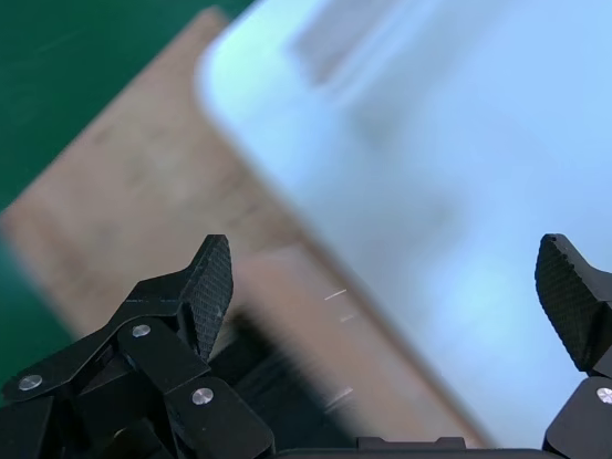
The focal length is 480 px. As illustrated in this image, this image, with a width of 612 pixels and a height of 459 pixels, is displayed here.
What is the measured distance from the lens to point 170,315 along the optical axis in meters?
0.117

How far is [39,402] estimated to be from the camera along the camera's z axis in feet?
0.298

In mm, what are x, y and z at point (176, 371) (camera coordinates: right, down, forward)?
(-25, 27, 96)

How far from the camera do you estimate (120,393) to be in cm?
10.3

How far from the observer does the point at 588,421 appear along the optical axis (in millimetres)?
76

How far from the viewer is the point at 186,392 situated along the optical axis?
0.090 metres

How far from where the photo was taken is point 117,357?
4.30 inches

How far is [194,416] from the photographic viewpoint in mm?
84

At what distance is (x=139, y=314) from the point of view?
0.386ft

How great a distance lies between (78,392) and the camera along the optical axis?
0.324ft
